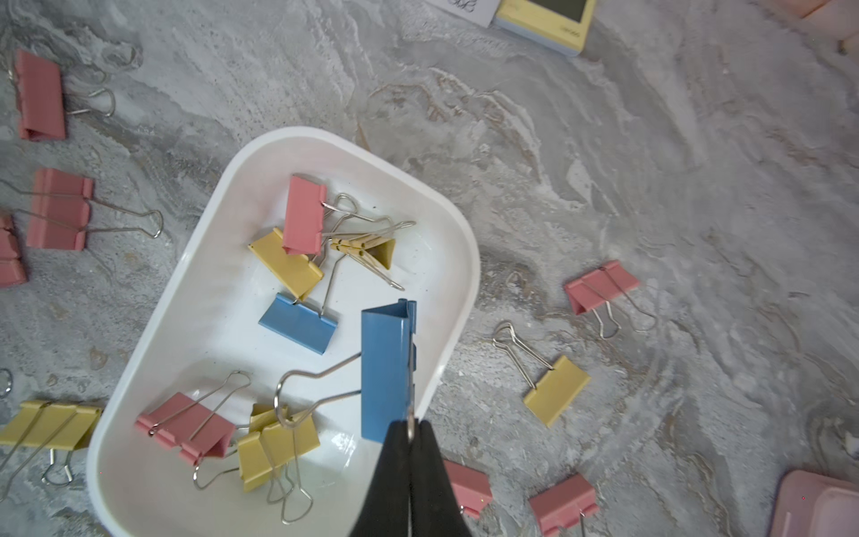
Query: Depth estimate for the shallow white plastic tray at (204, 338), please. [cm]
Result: Roughly 21.6 centimetres.
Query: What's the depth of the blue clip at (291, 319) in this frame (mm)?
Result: It's roughly 222 millimetres from the lens.
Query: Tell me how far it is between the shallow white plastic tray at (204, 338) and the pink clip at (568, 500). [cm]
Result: approx 30.6 centimetres
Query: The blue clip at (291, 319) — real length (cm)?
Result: 4.9 centimetres.
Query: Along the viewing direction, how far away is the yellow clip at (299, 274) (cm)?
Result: Approximately 21.6 centimetres.
